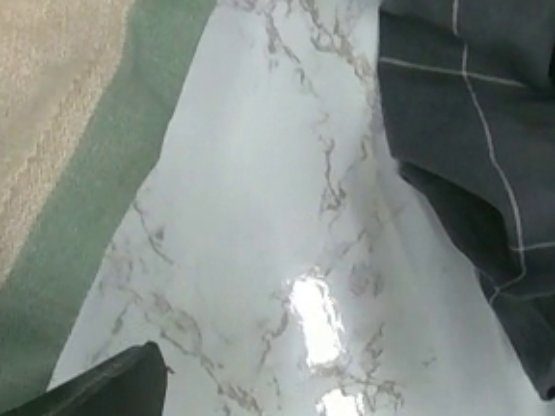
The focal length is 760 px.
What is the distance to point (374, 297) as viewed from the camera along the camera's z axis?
0.868 feet

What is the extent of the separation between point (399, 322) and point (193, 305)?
73 millimetres

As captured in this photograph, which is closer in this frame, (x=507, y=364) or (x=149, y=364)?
(x=149, y=364)

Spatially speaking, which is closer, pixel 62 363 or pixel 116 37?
pixel 116 37

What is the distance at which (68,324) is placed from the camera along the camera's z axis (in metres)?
0.14

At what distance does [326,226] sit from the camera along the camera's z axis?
26.4 cm

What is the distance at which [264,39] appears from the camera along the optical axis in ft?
0.88

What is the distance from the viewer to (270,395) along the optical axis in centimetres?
25.3

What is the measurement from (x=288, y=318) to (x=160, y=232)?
2.00 inches

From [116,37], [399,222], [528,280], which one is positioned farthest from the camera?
[399,222]

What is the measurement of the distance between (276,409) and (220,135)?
0.09m

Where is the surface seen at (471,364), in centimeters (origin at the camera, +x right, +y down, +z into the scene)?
(7.1, 5.8, 27.0)

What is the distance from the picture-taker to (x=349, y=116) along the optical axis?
0.27 meters

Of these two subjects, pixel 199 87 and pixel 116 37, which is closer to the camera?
pixel 116 37

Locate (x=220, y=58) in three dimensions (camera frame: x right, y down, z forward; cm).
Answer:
(-1.8, -5.0, 26.3)

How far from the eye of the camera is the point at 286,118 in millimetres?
265

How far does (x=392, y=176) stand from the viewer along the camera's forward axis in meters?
0.27

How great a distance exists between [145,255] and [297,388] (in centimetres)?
6.7

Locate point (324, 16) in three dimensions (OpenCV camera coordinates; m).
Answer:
(0.017, -0.067, 0.272)

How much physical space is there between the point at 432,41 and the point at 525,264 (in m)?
0.09

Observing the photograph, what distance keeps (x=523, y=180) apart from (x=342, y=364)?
8.9 centimetres

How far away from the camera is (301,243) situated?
0.858 feet

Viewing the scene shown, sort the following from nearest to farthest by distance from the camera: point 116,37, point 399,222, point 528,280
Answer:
point 116,37
point 528,280
point 399,222
